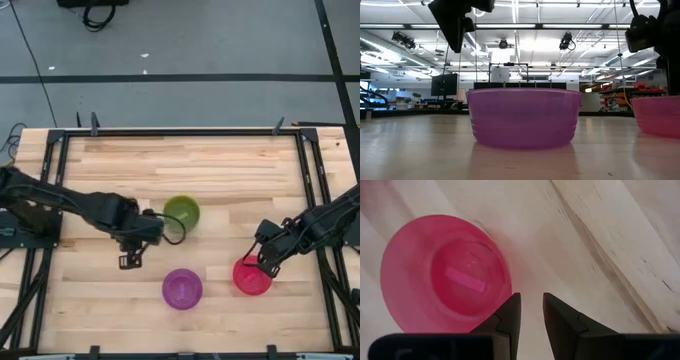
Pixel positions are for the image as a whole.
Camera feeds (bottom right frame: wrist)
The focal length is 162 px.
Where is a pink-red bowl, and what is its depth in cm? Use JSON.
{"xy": [445, 275], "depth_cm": 17.7}
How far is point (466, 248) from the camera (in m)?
0.167
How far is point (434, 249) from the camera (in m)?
0.166
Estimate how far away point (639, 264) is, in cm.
14.8
